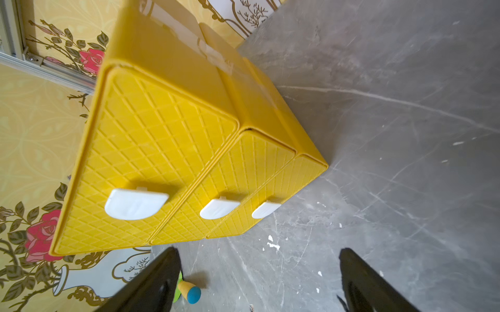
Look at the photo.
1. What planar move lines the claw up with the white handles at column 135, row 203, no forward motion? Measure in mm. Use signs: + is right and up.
(-87, +3)
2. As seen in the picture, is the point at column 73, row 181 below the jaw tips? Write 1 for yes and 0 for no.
0
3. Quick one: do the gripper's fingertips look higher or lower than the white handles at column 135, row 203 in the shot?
lower
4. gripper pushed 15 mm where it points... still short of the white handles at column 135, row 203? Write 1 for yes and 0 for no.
1
